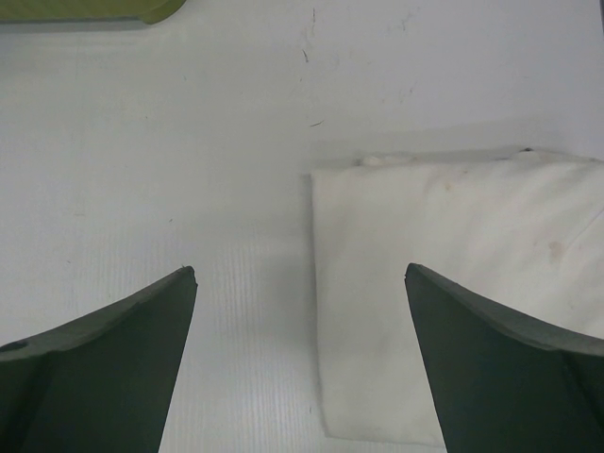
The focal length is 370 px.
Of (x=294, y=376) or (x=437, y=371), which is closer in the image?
(x=437, y=371)

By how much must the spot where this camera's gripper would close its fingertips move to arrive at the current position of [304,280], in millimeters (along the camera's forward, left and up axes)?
(177, -2, -26)

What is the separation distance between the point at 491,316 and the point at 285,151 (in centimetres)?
27.4

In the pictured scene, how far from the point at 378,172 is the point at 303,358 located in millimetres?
170

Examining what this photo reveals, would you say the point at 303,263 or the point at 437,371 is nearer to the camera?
the point at 437,371

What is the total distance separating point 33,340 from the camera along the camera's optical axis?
8.1cm

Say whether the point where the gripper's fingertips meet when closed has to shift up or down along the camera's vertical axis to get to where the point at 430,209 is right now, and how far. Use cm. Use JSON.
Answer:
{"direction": "up", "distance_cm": 3.5}

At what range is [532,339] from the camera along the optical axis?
0.245ft

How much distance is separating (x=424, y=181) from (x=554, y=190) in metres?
0.095

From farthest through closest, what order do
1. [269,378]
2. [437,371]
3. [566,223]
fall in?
[269,378]
[566,223]
[437,371]

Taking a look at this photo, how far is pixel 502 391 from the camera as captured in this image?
79 mm

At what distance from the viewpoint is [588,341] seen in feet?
0.240

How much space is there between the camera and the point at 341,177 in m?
0.299

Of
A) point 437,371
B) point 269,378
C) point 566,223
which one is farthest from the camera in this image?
point 269,378

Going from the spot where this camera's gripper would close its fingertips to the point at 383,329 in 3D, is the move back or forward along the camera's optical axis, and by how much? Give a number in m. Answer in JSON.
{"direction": "forward", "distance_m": 0.137}

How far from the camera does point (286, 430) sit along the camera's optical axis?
311mm

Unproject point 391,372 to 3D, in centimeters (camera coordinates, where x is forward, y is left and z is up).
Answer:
(28.7, -6.9, -11.0)

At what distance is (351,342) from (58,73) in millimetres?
365

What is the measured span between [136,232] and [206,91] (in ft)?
0.482

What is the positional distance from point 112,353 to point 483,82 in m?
0.382

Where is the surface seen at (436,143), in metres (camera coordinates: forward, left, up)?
(0.342, -0.124, 0.082)

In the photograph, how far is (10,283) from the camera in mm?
325

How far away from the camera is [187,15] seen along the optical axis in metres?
0.355

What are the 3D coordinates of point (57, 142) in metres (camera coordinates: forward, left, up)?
(0.340, 0.229, 0.083)

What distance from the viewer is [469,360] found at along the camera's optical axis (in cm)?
9.4

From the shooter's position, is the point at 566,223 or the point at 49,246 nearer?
the point at 566,223

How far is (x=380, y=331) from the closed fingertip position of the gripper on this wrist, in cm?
16.2
